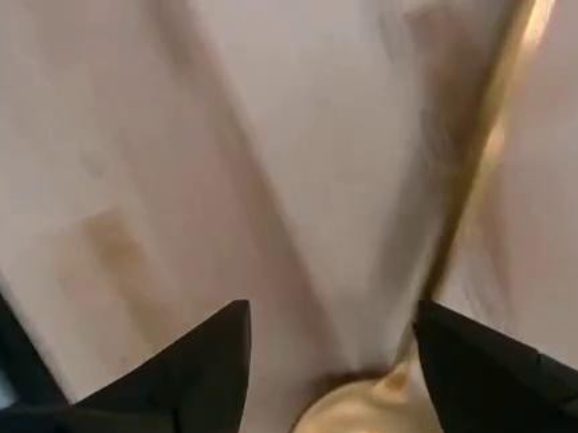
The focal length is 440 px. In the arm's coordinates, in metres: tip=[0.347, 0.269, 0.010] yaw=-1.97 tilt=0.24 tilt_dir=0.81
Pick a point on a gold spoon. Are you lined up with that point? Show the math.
Gold spoon: pixel (471, 201)
Going straight down, the gripper lands at: (346, 296)
Error right in the image ≈ 0.030 m
Error up in the image ≈ 0.028 m
Image right, in the arm's axes = (cos(yaw), sin(yaw)) = (cos(-1.97), sin(-1.97)) = (-0.389, -0.921)
Image up, in the arm's axes = (-sin(yaw), cos(yaw)) = (0.921, -0.389)
Move = error right × image right + error up × image up = 0.030 × (-0.389, -0.921) + 0.028 × (0.921, -0.389) = (0.014, -0.039) m
Goal = tip + move = (0.347, 0.269) + (0.014, -0.039) = (0.361, 0.230) m
Distance to move = √(0.014² + (-0.039)²) = 0.041 m
Lined up (within 0.02 m)? 0.041 ≥ 0.02, so no
